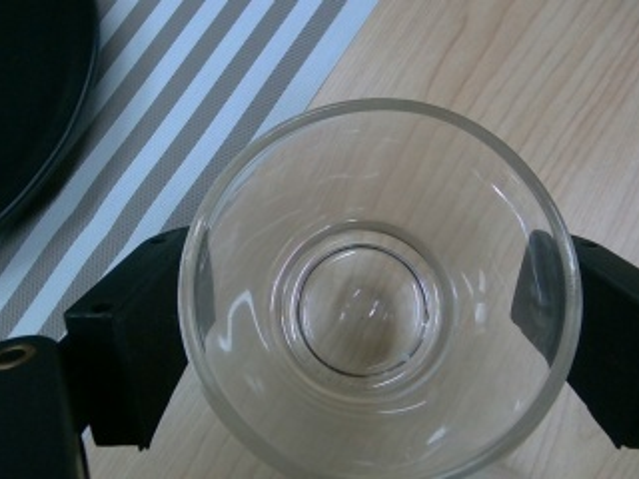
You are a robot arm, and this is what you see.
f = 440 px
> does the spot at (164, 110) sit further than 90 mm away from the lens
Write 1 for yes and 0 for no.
1
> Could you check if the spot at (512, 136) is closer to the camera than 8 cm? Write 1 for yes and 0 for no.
0
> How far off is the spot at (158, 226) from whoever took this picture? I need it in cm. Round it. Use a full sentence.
The spot at (158, 226) has a depth from the camera of 21 cm.
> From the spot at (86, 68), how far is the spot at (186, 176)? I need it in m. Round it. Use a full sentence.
From the spot at (86, 68) to the spot at (186, 176) it is 0.07 m.
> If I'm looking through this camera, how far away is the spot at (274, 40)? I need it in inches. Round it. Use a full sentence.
The distance between the lens and the spot at (274, 40) is 9 in.
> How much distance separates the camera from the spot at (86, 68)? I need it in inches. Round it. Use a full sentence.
The distance from the camera to the spot at (86, 68) is 8 in.
